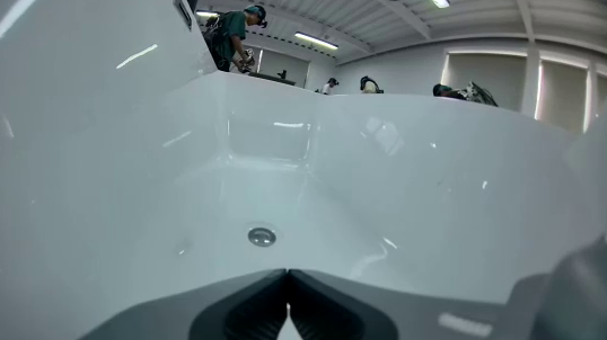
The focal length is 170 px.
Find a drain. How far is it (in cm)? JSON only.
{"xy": [260, 236], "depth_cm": 39.0}
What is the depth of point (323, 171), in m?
0.825
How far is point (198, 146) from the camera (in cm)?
60.8
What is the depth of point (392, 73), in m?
3.296
